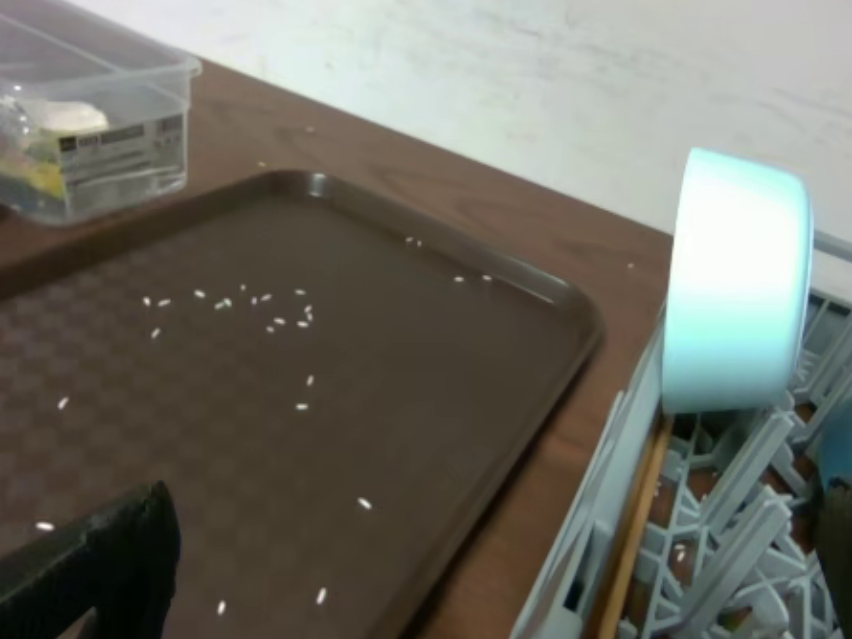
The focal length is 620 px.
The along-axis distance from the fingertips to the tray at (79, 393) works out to 7 in.
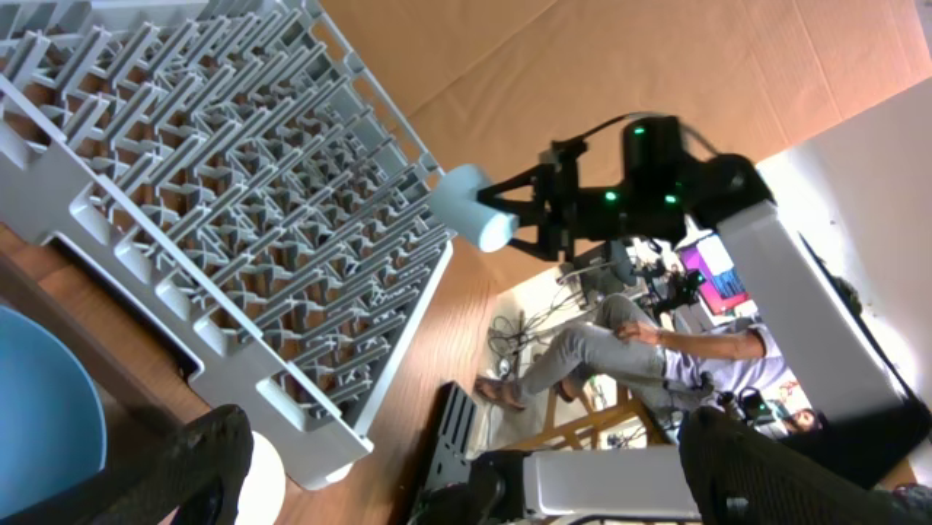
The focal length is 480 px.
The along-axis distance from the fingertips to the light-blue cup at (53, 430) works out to 6 in.
